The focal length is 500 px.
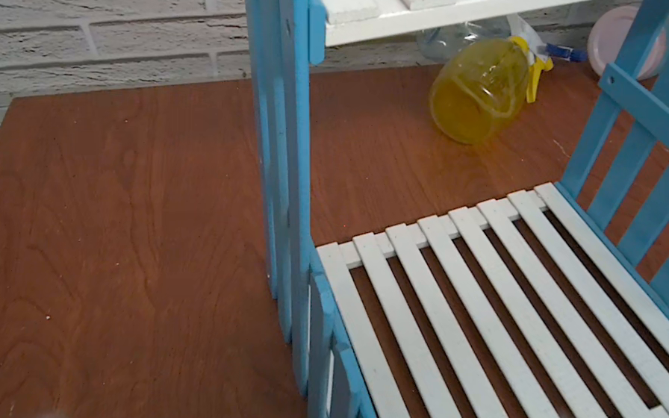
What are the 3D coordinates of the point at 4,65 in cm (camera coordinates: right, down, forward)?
(-39.8, -16.4, 58.6)

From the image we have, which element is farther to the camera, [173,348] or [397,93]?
[397,93]

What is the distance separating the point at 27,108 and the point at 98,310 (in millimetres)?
288

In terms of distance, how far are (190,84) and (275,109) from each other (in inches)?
15.83

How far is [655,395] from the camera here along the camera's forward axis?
370 mm

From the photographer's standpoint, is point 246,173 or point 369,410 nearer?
point 369,410

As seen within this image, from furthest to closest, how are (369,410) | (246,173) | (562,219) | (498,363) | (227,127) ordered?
(227,127) → (246,173) → (562,219) → (498,363) → (369,410)

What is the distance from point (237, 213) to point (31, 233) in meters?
0.184

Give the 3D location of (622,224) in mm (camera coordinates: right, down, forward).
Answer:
(276, 11, 491)

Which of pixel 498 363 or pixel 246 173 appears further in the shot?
pixel 246 173

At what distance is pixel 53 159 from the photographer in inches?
20.23

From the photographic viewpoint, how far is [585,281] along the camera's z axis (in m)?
0.425

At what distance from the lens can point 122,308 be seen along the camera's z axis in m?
0.411

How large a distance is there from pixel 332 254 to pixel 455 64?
0.781 feet

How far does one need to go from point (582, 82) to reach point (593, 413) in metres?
0.418

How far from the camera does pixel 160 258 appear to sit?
44.2 cm

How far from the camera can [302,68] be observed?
178 millimetres

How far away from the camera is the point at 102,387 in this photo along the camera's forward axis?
14.68 inches

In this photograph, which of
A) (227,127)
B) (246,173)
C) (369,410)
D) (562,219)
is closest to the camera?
(369,410)

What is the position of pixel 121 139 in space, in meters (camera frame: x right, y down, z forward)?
(-0.230, -0.072, 0.534)

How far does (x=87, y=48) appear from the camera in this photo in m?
0.589

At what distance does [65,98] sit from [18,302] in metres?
0.257

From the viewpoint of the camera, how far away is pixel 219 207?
0.479 meters
